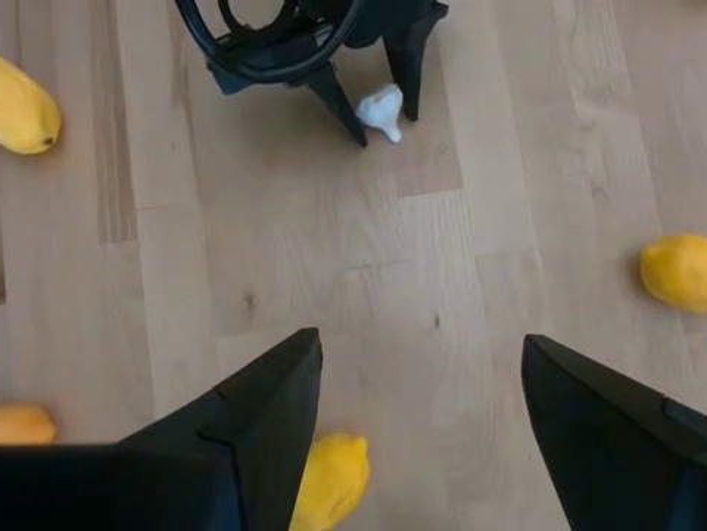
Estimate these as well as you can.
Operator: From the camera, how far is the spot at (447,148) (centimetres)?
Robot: approx. 34.5cm
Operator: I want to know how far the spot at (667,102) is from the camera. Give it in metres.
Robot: approx. 0.345m
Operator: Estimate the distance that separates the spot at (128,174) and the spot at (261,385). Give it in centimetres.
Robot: approx. 32.2cm
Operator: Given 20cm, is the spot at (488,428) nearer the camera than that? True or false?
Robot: false
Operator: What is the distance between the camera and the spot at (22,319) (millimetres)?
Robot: approx. 339mm
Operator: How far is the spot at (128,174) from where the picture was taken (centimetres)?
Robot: approx. 35.1cm
